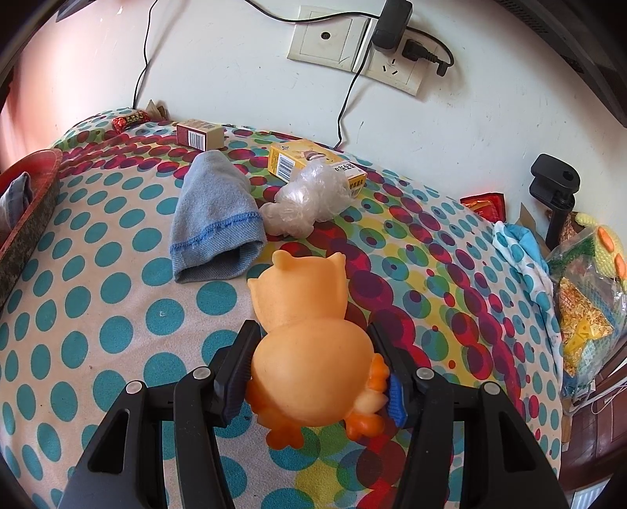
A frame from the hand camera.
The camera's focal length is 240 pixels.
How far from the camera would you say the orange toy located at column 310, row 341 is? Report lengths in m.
0.083 m

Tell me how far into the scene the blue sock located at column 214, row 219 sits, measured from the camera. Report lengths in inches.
5.2 in

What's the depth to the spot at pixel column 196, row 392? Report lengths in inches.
2.5 in

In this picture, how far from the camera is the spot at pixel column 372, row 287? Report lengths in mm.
167 mm

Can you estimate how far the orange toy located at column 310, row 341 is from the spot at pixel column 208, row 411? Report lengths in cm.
4.3 cm

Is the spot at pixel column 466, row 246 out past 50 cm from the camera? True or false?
false

